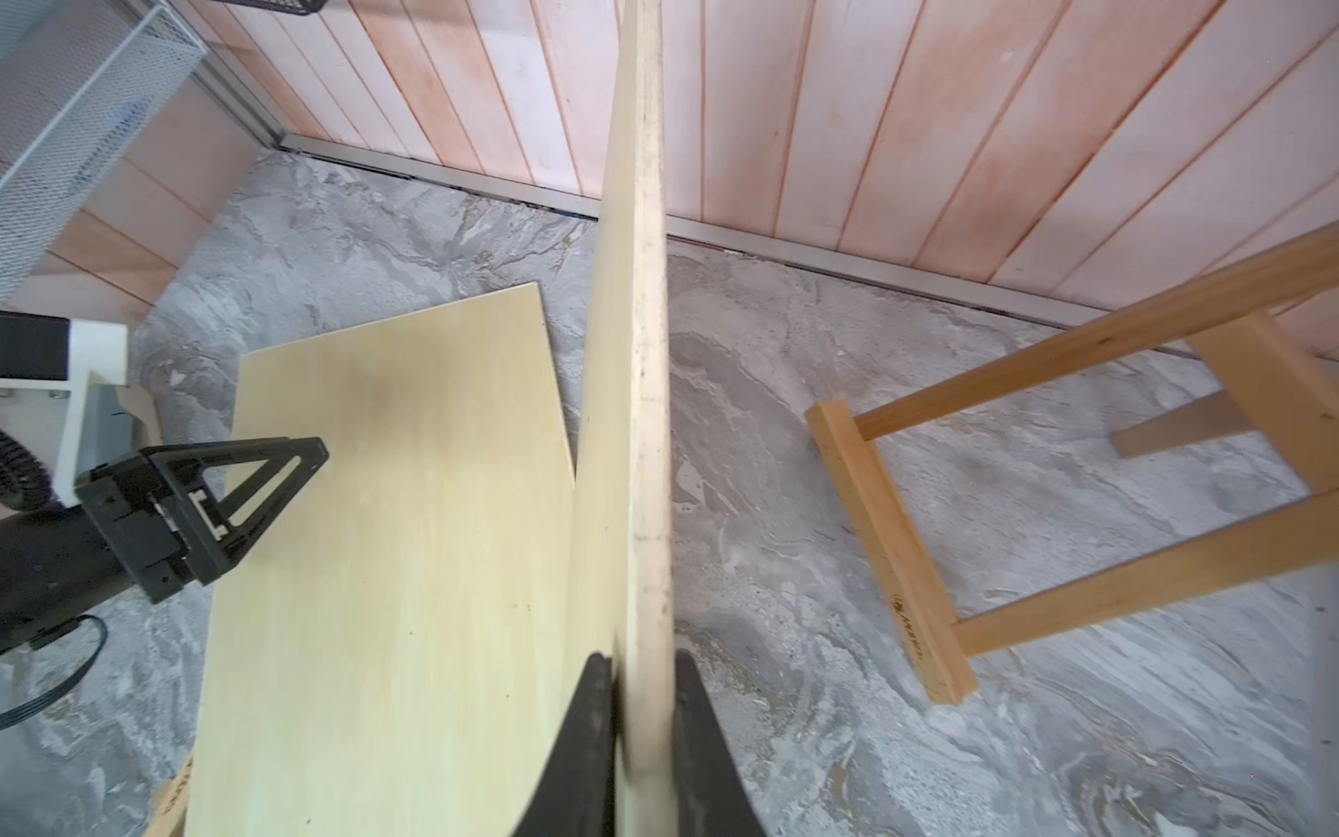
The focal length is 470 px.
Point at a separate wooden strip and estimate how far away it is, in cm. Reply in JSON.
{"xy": [890, 538], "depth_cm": 32.2}
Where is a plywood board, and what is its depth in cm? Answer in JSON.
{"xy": [383, 704], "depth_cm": 34.7}
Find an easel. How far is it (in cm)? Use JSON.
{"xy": [1085, 600], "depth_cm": 23.2}
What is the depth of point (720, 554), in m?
0.38
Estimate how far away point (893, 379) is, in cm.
40.5
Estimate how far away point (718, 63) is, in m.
0.36
